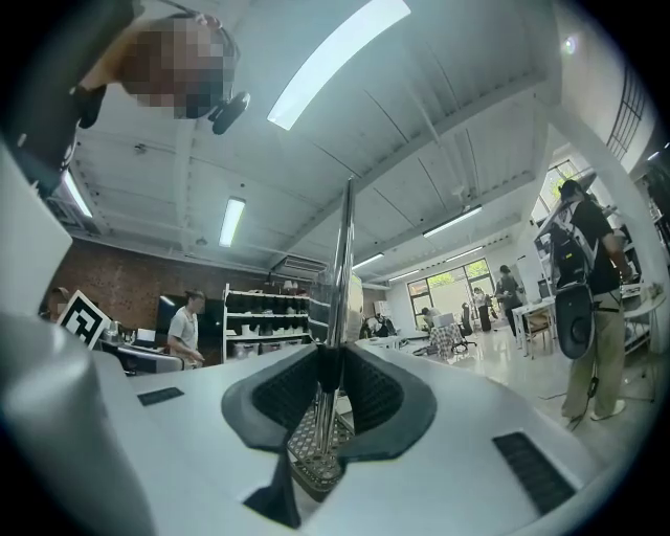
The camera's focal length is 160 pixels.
From where the picture was taken, the spot at pixel (425, 209) is about 2.7 m away.
Measured from the camera, the spot at pixel (247, 332) is 2.7 m away.
Looking through the camera, the spot at pixel (317, 260) is about 4.1 m away.
When the spot at pixel (215, 313) and the spot at pixel (245, 166) are compared by camera distance, the farther is the spot at pixel (215, 313).
Relative to the camera, the spot at pixel (201, 216) sits at a depth of 2.2 m.
Measured point to point, the spot at pixel (425, 209) and the spot at pixel (201, 216) are 4.1 m apart.
The 3D distance between the spot at pixel (245, 166) and the spot at pixel (215, 313) comes to 2.6 m.
